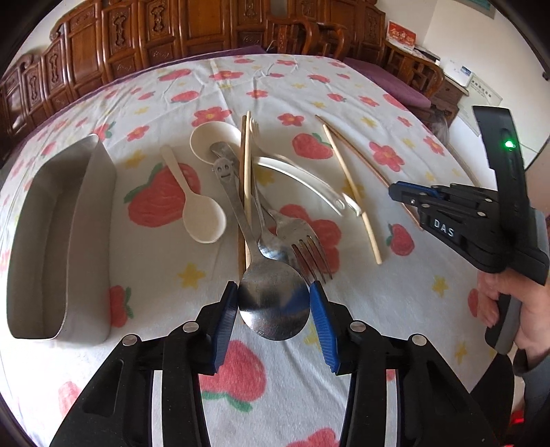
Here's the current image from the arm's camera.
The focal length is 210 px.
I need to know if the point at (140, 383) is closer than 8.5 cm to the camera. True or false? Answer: true
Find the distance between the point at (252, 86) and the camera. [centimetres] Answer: 30.2 cm
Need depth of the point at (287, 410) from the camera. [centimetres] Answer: 10.8 cm
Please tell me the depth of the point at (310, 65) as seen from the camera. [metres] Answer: 0.409 m
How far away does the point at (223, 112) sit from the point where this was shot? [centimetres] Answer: 25.4 cm
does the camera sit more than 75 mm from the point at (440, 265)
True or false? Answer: true
